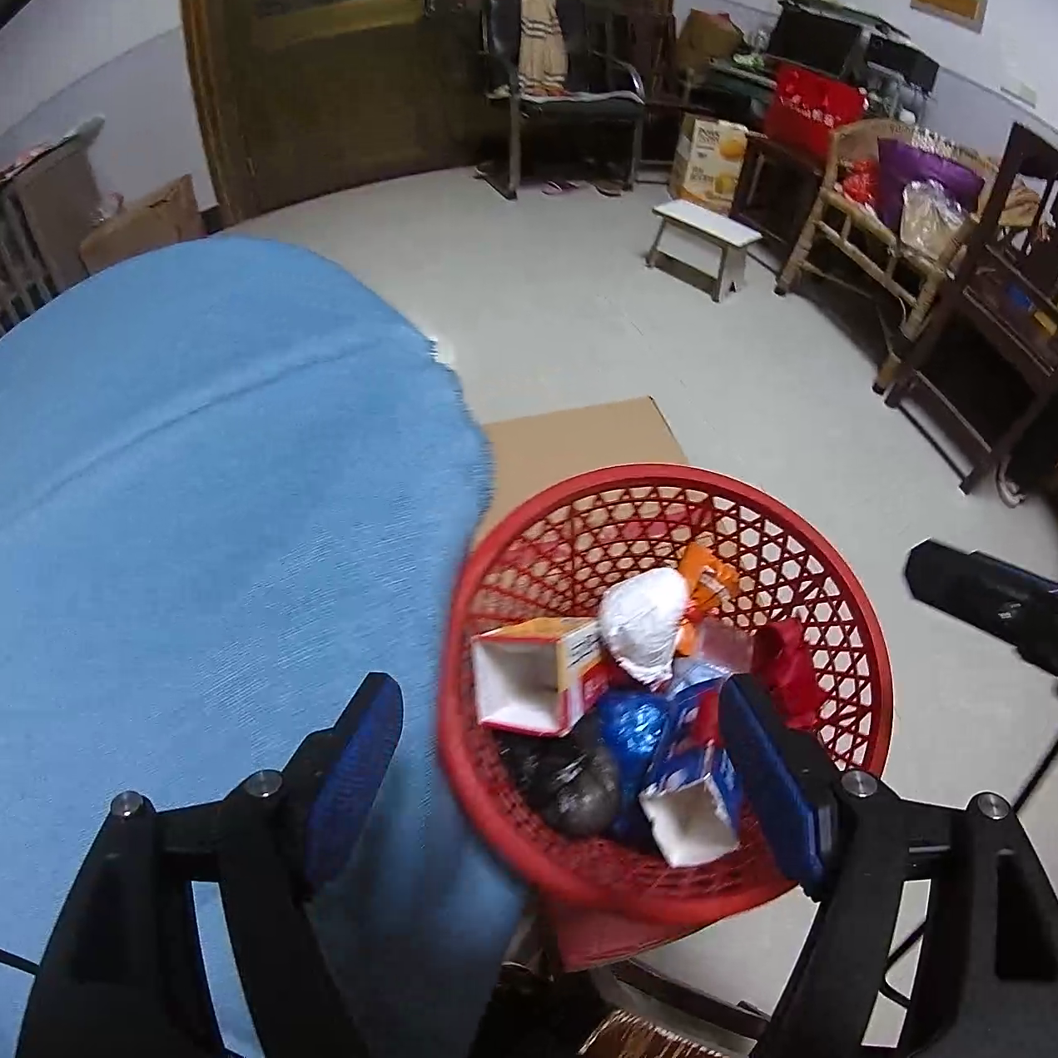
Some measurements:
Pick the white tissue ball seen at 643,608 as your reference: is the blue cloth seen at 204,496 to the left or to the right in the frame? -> left
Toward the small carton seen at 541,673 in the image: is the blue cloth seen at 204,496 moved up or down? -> down
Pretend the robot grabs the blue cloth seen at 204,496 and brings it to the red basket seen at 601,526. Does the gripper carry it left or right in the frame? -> right
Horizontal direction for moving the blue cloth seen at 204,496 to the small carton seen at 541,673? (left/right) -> right
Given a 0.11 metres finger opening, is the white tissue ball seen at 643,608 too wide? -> no
